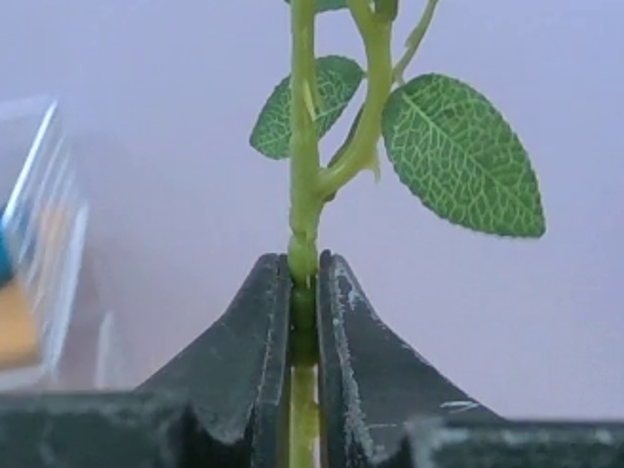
The distance between the lens and pixel <429, 284> is 0.57 m.
In this photo, of pixel <366, 352> and pixel <187, 132>, the more distant one is pixel <187, 132>.
Pixel <585, 301> has a depth from the camera of 0.58 m.
From the lens, pixel <253, 86> is about 0.50 m away.
